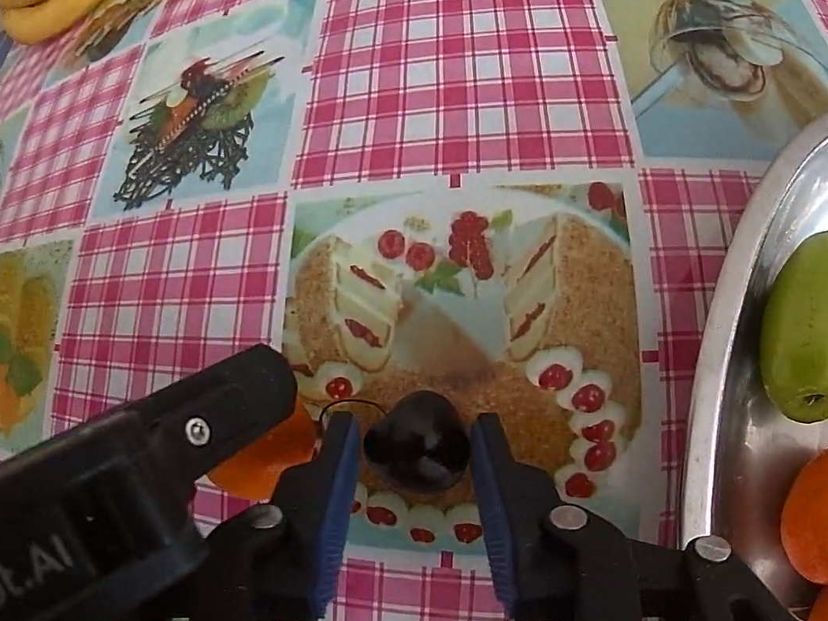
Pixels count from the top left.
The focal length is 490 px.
Q1. width of the dark cherry at (420, 444) in meters? Round it. Number only.
A1. 0.03

Q2. Find the depth of the green fruit at (818, 316). (Unit: meters) Round it. Number only.
A2. 0.09

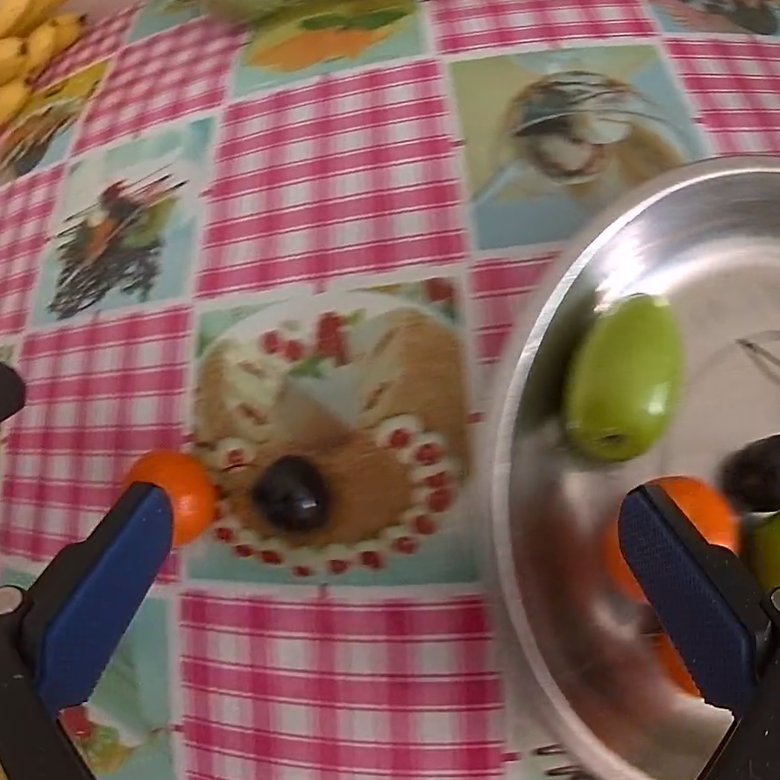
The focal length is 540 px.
Q3. Find the depth of the green fruit at (627, 368). (Unit: meters) Round it. Number only.
A3. 0.15

